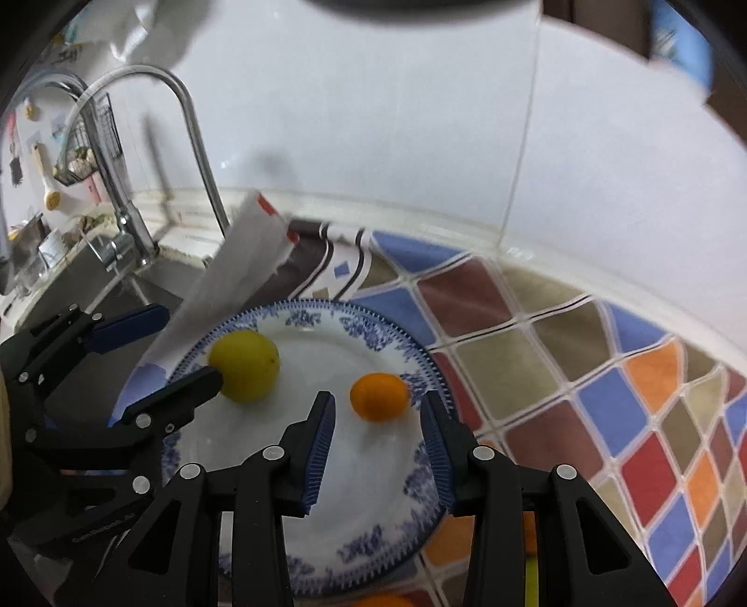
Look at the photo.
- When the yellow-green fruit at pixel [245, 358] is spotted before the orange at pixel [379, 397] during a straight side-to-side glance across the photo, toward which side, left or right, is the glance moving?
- right
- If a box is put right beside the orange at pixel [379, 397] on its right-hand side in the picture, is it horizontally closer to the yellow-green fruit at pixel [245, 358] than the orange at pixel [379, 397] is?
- no
